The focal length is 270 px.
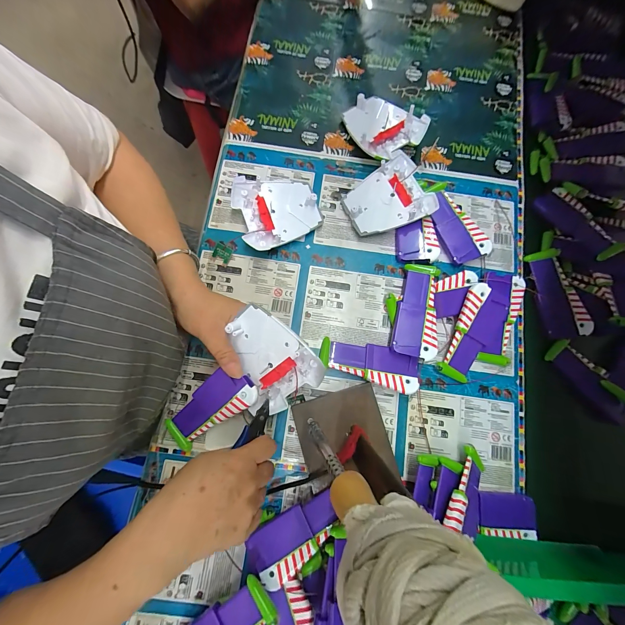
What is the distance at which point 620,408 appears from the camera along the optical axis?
1.121 ft

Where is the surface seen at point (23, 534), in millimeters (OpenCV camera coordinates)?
(-203, 156, 192)

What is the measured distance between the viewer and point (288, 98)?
0.414 m

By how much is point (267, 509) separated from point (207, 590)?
0.327 feet

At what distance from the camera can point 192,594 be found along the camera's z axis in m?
0.293

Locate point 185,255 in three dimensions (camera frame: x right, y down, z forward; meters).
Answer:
(-0.144, -0.064, 0.310)

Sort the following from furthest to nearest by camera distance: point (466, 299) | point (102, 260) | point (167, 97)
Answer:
point (167, 97), point (466, 299), point (102, 260)

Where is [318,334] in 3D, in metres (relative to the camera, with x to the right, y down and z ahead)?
(0.008, 0.029, 0.355)

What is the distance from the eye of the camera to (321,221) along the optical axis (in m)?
0.377

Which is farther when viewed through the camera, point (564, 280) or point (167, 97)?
point (167, 97)

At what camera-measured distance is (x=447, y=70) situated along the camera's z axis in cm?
43.6

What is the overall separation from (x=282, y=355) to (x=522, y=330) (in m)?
0.324

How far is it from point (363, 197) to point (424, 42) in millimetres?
310

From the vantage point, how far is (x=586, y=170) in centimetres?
39.8

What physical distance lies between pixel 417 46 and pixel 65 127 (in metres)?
0.518

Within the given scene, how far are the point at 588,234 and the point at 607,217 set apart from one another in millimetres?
54

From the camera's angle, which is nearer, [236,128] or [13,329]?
[13,329]

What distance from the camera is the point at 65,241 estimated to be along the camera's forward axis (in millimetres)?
184

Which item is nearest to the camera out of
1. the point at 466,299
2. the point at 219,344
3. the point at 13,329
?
the point at 13,329

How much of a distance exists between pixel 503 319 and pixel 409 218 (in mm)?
175

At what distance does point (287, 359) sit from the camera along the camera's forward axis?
0.284 metres

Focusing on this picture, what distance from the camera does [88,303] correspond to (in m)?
0.197

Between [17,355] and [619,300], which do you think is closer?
[17,355]
